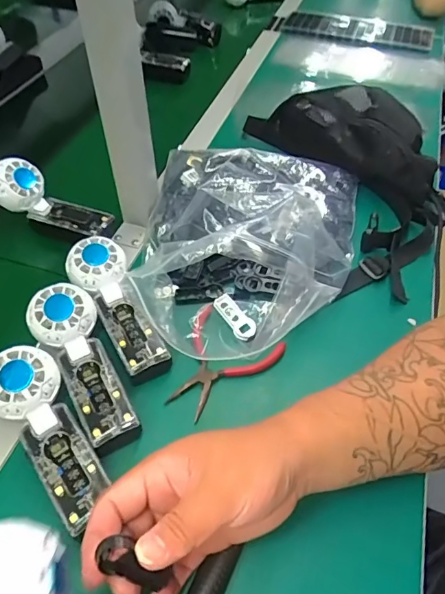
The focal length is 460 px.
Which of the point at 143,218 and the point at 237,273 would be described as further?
the point at 143,218

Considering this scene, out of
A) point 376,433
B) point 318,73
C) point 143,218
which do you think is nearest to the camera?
point 376,433

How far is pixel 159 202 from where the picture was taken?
0.581 metres

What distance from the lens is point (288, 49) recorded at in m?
0.998

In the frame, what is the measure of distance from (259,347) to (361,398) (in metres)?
0.139

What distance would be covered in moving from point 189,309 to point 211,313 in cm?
2.6

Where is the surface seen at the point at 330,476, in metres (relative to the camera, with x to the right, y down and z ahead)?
(0.079, 0.130, 0.331)

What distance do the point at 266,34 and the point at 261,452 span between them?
0.958m

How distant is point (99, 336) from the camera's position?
0.450m

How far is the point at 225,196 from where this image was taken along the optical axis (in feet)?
1.770

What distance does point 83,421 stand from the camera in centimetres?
39.3

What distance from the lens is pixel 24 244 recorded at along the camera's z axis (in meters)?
0.661

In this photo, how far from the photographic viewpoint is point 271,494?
281 millimetres

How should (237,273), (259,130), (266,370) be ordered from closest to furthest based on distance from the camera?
(266,370), (237,273), (259,130)

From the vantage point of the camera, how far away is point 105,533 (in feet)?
0.897

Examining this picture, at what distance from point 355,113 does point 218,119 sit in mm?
336

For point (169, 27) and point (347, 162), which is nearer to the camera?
point (347, 162)

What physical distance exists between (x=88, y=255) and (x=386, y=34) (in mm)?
907

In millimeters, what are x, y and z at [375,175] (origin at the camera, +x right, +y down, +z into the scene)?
(205, -163, 612)

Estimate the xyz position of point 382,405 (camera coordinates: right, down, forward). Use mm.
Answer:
(121, 82, 345)

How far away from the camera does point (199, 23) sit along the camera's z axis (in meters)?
0.994

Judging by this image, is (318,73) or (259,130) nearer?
(259,130)

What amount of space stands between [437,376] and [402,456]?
0.068 meters
